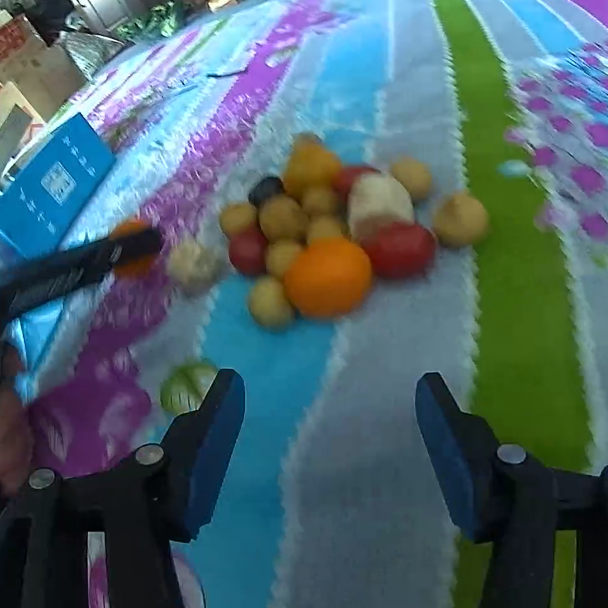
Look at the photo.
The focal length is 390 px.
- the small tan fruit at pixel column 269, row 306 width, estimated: 1.9 centimeters.
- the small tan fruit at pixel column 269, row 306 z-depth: 17.5 centimeters.
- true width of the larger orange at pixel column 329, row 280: 3.9 centimeters.
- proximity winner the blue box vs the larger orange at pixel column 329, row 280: The larger orange.
